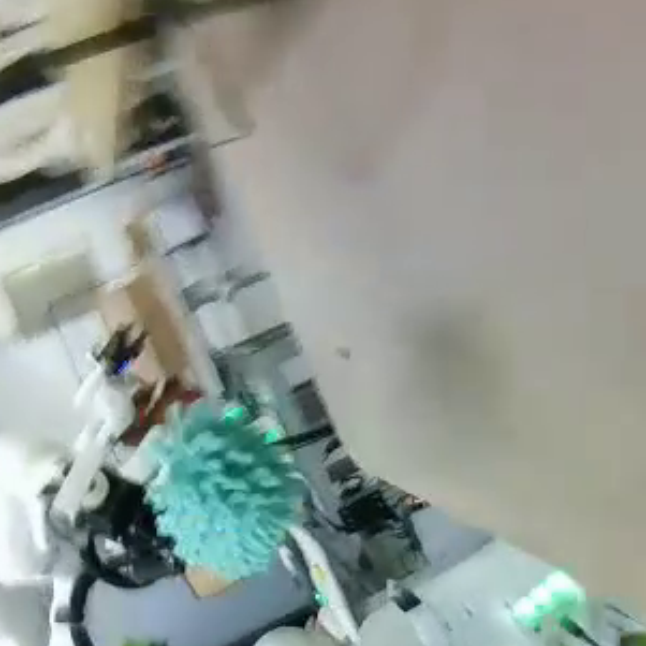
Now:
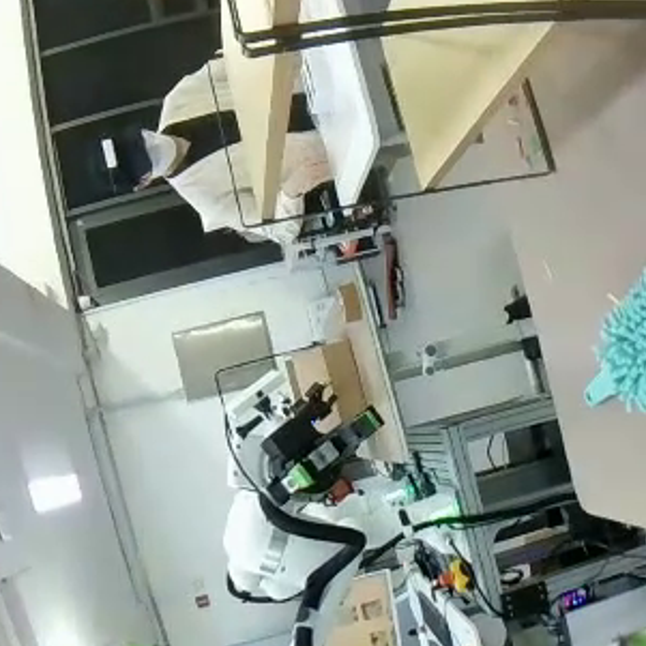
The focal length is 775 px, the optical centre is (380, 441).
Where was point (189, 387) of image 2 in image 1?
[24, 325]
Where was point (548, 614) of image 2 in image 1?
[394, 518]
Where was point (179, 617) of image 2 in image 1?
hidden
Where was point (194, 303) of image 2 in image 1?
[16, 242]
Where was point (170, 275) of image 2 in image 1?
out of view
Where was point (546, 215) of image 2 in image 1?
[255, 177]
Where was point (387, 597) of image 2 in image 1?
hidden
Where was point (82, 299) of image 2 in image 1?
out of view
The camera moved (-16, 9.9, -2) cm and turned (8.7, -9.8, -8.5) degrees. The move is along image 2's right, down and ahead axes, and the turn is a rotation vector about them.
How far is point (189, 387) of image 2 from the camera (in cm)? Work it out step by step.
Same point in image 1: (24, 325)
Lens distortion: too large to triangulate
Depth by eye ≈ 584.9 cm
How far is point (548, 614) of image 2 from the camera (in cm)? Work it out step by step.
Same point in image 1: (394, 518)
Lens distortion: too large to triangulate
Depth by eye ≈ 254.4 cm
